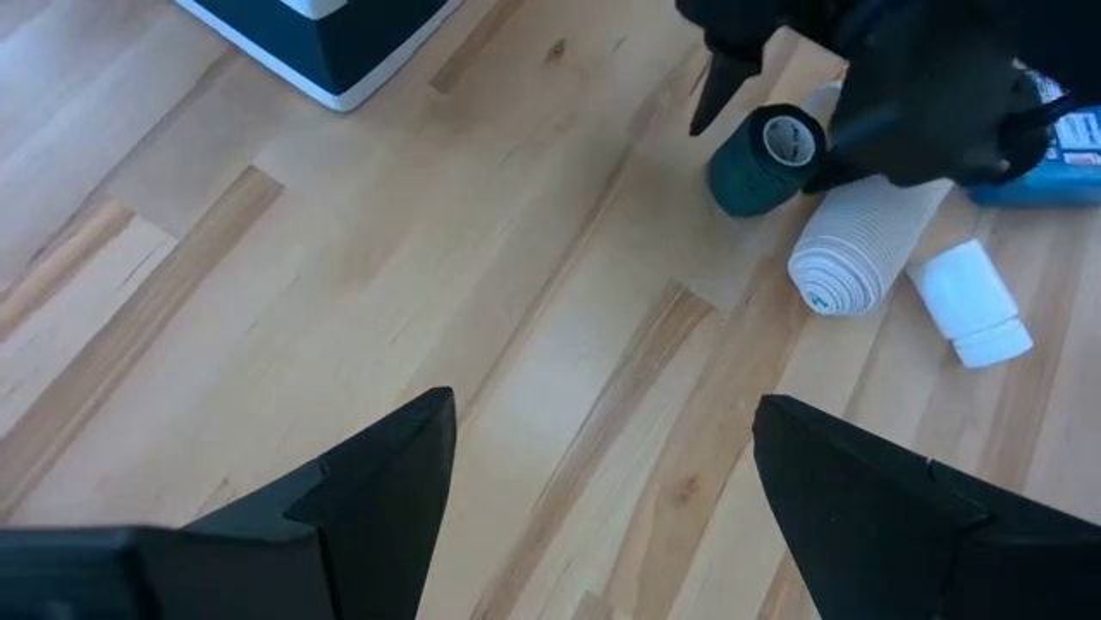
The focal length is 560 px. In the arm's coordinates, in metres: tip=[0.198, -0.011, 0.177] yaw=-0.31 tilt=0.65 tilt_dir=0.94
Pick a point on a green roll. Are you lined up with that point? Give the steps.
Green roll: at (768, 159)
Going straight down, the gripper lands at: (492, 444)
Offset right in the picture ≈ 0.137 m
Offset up in the picture ≈ 0.147 m
Picture right, in the arm's axes = (cos(yaw), sin(yaw)) = (cos(-0.31), sin(-0.31)) = (0.952, -0.305)
Picture up, in the arm's axes = (-sin(yaw), cos(yaw)) = (0.305, 0.952)
Move = offset right × picture right + offset up × picture up = 0.137 × (0.952, -0.305) + 0.147 × (0.305, 0.952) = (0.175, 0.098) m
New position = tip + move = (0.198, -0.011) + (0.175, 0.098) = (0.373, 0.087) m
Distance to move = √(0.175² + 0.098²) = 0.201 m
Lined up (within 0.02 m)? 0.201 ≥ 0.02, so no
